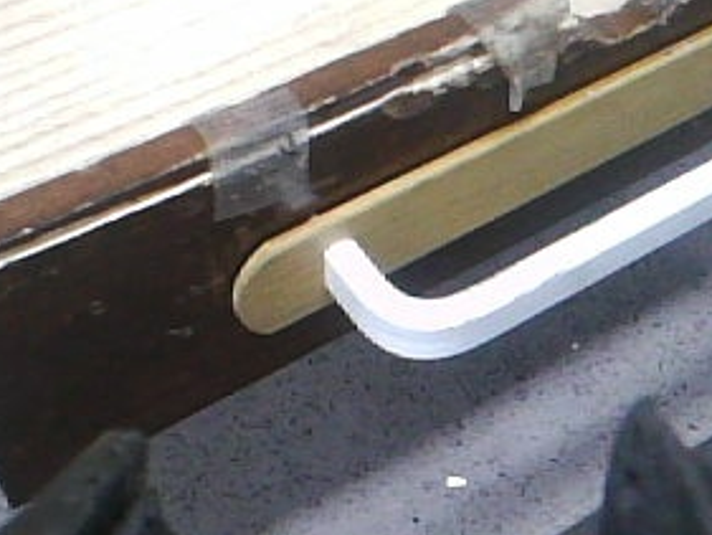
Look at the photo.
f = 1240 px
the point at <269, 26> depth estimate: 35.1 cm.
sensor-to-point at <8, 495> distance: 26.3 cm.
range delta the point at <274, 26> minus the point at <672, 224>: 8.3 cm.
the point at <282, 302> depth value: 26.1 cm.
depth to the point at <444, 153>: 26.1 cm.
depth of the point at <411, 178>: 25.8 cm.
